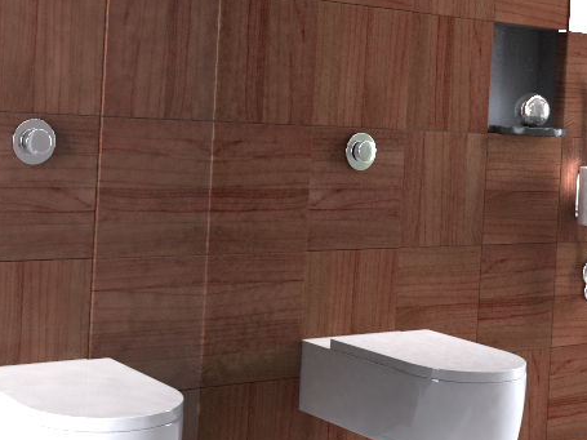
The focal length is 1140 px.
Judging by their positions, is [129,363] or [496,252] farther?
[129,363]

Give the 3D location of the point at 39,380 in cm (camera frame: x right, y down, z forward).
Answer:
(-50, 31, 226)

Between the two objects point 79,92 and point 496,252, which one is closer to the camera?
point 496,252

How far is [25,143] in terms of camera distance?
241 centimetres

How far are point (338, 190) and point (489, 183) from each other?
16.4 inches

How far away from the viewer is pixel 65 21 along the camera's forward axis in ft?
8.05

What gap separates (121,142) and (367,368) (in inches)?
30.0

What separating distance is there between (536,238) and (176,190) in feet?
3.32

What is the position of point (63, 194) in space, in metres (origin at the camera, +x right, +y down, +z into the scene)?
(-0.50, -0.06, 2.50)

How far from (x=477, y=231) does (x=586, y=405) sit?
35 cm

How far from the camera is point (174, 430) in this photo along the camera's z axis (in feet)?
6.97

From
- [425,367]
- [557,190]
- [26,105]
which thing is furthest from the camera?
[26,105]

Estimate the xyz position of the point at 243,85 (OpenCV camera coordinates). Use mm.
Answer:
(-115, -307, 2600)

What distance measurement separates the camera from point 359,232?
2275mm

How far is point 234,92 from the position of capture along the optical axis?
2632mm

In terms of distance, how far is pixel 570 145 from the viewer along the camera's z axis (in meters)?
1.84

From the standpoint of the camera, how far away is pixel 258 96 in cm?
255

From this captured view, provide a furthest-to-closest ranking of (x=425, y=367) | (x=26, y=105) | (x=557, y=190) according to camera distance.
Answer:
1. (x=26, y=105)
2. (x=425, y=367)
3. (x=557, y=190)

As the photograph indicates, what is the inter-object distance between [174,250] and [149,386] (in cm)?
49

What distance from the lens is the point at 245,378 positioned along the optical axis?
8.55 ft

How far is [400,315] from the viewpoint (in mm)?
2183

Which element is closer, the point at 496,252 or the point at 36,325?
the point at 496,252

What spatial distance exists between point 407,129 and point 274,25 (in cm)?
50
